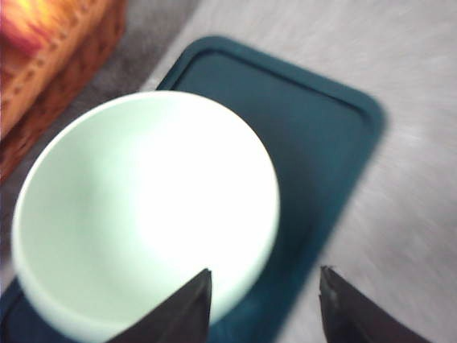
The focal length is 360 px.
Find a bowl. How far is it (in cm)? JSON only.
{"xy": [154, 189], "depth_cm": 22.7}
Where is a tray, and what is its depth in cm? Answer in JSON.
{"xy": [319, 126], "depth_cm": 25.2}
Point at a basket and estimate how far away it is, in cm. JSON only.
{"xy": [40, 84], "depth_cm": 20.0}
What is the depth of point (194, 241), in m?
0.224
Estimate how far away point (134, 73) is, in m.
0.277
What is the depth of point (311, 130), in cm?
25.1
